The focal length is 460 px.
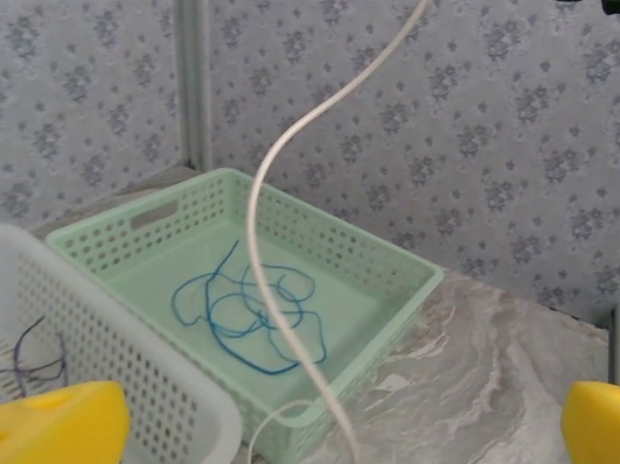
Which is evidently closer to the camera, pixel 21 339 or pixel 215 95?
pixel 21 339

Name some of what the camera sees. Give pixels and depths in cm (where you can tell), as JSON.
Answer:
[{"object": "pale green perforated basket", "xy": [343, 247], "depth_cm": 55.7}, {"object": "grey marble-patterned table", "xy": [495, 364], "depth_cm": 48.6}, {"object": "thin blue cable", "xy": [244, 329]}, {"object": "grey flower-patterned wall", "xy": [519, 131], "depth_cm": 57.2}]

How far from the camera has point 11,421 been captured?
76 mm

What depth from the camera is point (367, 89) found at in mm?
656

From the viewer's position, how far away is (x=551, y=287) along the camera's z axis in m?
0.635

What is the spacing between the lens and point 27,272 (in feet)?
1.414

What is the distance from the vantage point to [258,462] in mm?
376

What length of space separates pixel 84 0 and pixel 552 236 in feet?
2.264

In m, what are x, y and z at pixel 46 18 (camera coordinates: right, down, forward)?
(-0.318, -0.259, 0.570)

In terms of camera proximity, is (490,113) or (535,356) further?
(490,113)

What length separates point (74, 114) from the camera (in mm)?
646

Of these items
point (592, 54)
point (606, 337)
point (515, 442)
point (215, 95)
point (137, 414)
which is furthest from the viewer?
point (215, 95)

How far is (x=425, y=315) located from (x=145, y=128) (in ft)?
1.755

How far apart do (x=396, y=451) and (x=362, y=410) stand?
0.157ft

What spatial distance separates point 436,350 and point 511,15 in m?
0.399

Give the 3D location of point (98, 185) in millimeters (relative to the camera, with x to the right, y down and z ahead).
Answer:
(-323, -71, 719)

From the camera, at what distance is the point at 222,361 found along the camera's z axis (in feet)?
1.501

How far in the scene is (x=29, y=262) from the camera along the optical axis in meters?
0.425
